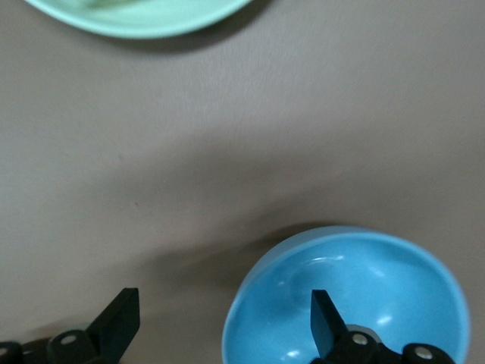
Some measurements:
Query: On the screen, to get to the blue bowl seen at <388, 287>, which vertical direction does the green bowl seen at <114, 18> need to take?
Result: down
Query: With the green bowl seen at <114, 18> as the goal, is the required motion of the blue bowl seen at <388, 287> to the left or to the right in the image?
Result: left
